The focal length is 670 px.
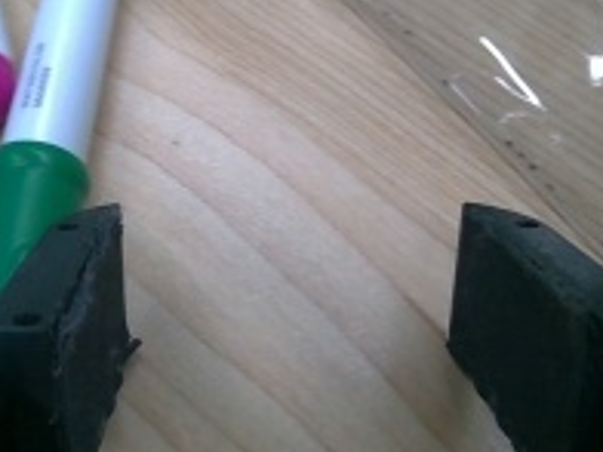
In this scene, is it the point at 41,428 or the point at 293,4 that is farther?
the point at 293,4

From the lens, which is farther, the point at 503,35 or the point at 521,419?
the point at 503,35

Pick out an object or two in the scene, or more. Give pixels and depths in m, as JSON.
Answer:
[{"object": "dark-green marker", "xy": [44, 127], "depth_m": 0.110}]

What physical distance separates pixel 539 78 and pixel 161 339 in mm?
98

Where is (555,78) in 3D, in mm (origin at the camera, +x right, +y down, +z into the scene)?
(54, -32, 148)

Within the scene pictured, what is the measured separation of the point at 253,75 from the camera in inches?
5.45

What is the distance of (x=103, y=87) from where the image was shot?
0.433ft

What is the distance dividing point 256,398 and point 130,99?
6.4 centimetres

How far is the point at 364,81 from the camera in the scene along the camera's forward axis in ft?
0.464

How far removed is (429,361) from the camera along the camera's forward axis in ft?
0.371

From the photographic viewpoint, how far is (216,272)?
0.116 metres

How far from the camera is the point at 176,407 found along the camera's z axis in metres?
0.103

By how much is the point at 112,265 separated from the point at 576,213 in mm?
90

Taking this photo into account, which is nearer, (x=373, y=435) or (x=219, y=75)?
(x=373, y=435)

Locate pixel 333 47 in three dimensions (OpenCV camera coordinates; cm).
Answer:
(0.7, -3.9, 14.5)

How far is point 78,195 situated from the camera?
11.0 cm

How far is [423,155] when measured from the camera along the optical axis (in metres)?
0.134

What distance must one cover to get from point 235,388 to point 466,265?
41mm
